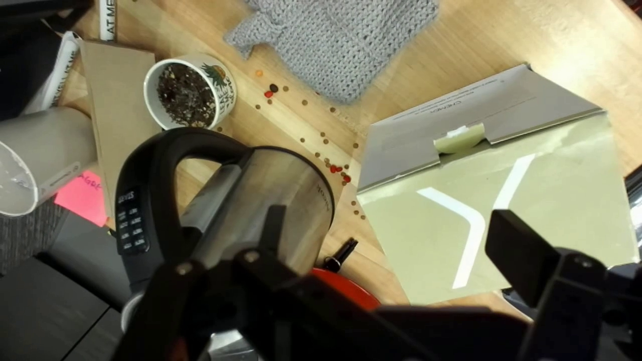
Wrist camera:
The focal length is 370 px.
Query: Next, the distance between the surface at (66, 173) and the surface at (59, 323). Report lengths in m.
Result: 2.016 meters
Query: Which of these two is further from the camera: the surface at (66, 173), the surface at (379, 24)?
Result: The surface at (66, 173)
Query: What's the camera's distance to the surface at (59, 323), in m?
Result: 1.938 meters
